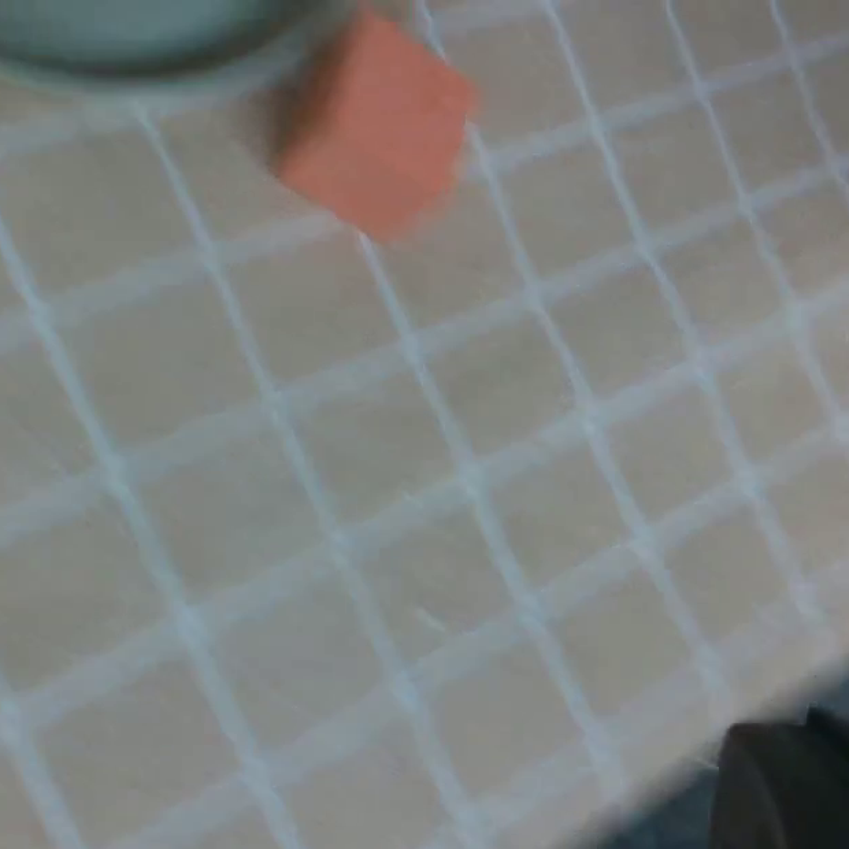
The estimated width of the orange-red cube at x=377, y=134 is 0.045 metres.
By my estimate, the orange-red cube at x=377, y=134 is 0.302 metres from the camera.
As the crow flies, the mint-green plate at x=85, y=45 to the orange-red cube at x=377, y=134 is 0.075 metres.
